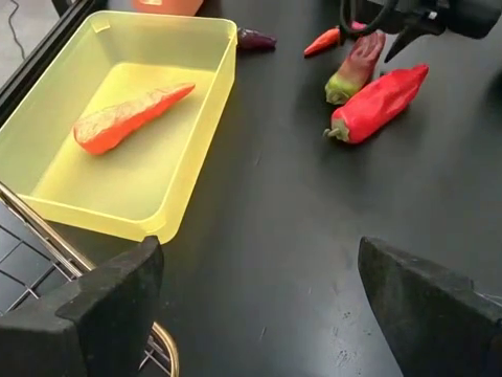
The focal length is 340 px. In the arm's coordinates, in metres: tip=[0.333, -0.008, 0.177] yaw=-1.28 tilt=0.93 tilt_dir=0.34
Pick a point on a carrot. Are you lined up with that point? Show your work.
Carrot: pixel (101, 129)
Spot straight below the gripper: (262, 344)
Offset right in the picture: about -0.158 m
Offset up in the picture: about 0.204 m
Picture right, in the arm's axes = (cos(yaw), sin(yaw)) = (cos(-1.28), sin(-1.28)) = (0.287, -0.958)
Picture up, in the arm's axes = (-sin(yaw), cos(yaw)) = (0.958, 0.287)
Move = offset right * picture right + offset up * picture up = -0.158 * (0.287, -0.958) + 0.204 * (0.958, 0.287) = (0.150, 0.210) m
Goal = tip + move = (0.333, -0.008) + (0.150, 0.210) = (0.483, 0.202) m
Length of the move = sqrt(0.150^2 + 0.210^2) = 0.258 m
Lined up (within 0.02 m)? 0.258 >= 0.02, so no
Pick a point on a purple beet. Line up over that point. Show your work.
Purple beet: pixel (253, 41)
Spot straight below the gripper: (262, 344)
Offset right in the picture: about 0.006 m (as if seen from straight overhead; perspective puts the point's pixel left of the landing spot)
Offset up in the picture: about 0.353 m
Picture right, in the arm's axes = (cos(yaw), sin(yaw)) = (cos(-1.28), sin(-1.28)) = (0.287, -0.958)
Picture up, in the arm's axes = (-sin(yaw), cos(yaw)) = (0.958, 0.287)
Move = offset right * picture right + offset up * picture up = 0.006 * (0.287, -0.958) + 0.353 * (0.958, 0.287) = (0.340, 0.096) m
Goal = tip + move = (0.333, -0.008) + (0.340, 0.096) = (0.673, 0.088) m
Length of the move = sqrt(0.340^2 + 0.096^2) = 0.353 m
Lined up to begin with (within 0.02 m)? 0.353 >= 0.02, so no
